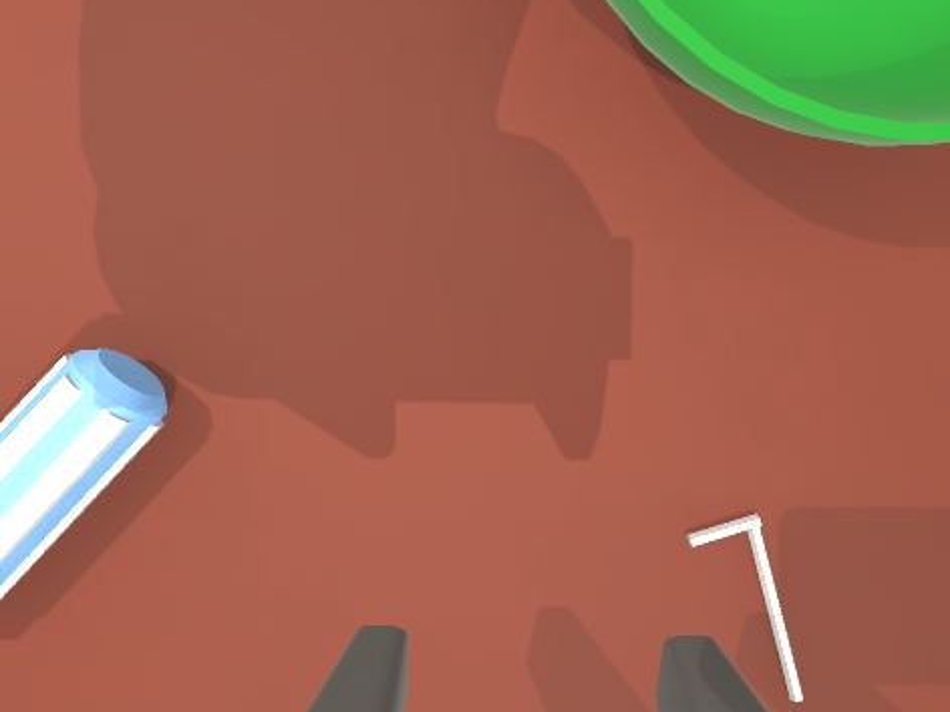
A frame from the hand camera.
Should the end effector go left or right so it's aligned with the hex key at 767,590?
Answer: Right.
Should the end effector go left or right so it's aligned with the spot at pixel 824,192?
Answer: Right.
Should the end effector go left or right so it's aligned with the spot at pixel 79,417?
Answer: Left.
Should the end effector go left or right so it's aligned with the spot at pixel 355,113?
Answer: Left.
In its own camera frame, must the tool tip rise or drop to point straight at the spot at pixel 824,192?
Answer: Up.
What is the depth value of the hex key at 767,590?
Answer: ~0.157 metres.
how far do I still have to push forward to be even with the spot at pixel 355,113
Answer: ~0.077 metres.
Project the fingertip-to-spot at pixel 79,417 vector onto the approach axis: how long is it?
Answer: ~0.037 metres.
